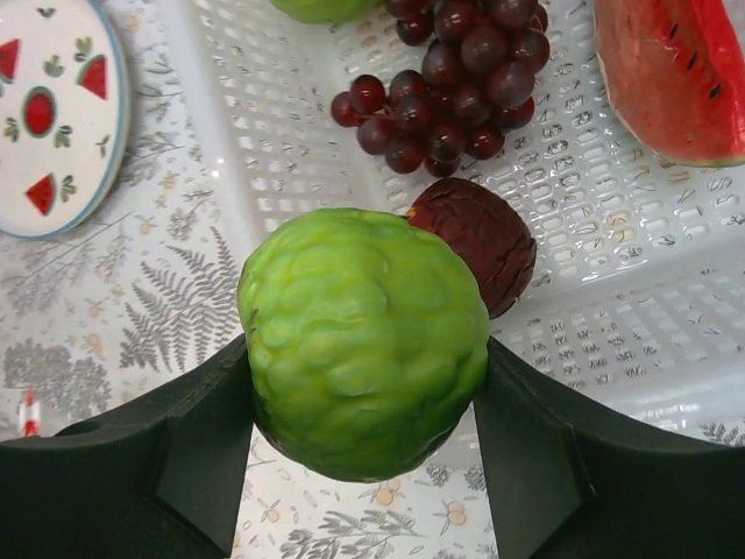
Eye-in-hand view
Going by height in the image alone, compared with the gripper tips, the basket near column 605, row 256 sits higher.
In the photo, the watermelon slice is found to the right of the gripper.
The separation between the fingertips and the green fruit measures 5.0 cm.
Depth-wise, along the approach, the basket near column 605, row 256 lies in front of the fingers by 8.7 cm.
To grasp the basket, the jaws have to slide right.
